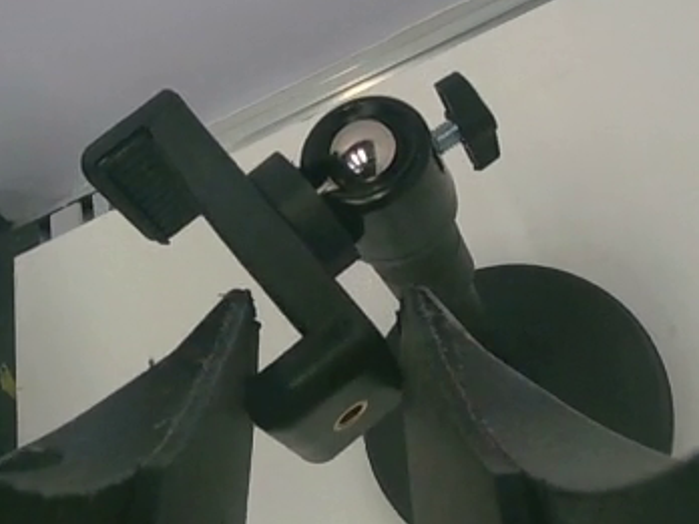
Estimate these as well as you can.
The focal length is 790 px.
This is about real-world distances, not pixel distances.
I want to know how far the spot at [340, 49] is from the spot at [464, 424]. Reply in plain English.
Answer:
Just about 41.4 centimetres.
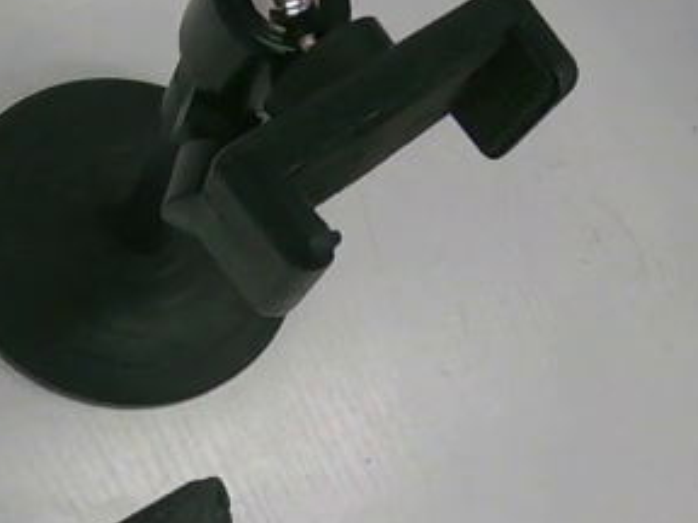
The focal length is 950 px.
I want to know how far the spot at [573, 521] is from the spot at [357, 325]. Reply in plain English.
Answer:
Just about 12.0 centimetres.
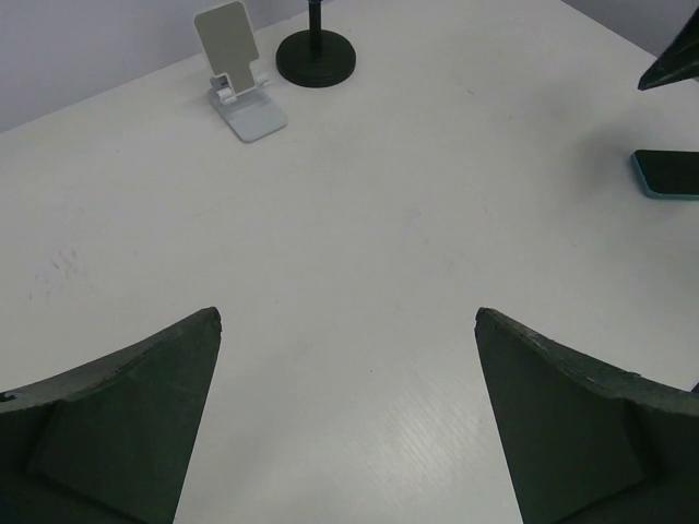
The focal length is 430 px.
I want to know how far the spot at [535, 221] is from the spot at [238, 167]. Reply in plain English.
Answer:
Just about 34.6 centimetres.
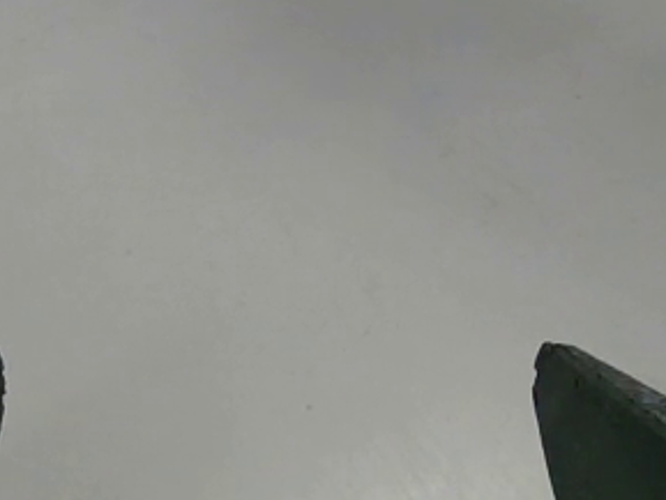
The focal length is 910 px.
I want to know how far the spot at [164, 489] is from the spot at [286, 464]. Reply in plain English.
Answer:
Just about 5.3 centimetres.
